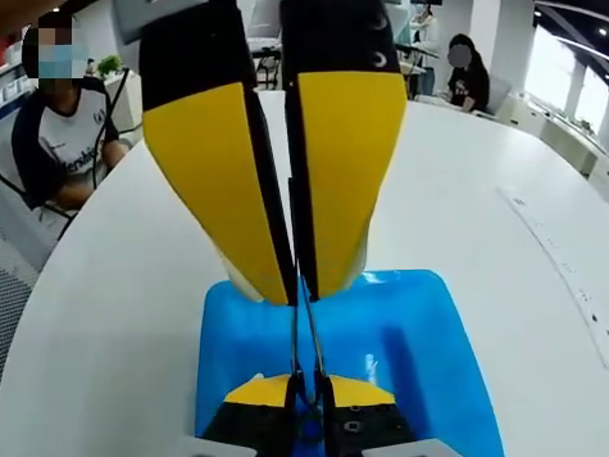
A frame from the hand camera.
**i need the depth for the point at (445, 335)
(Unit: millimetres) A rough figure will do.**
115mm

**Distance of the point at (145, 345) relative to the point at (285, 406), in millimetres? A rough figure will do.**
125mm

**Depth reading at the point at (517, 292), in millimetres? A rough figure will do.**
186mm

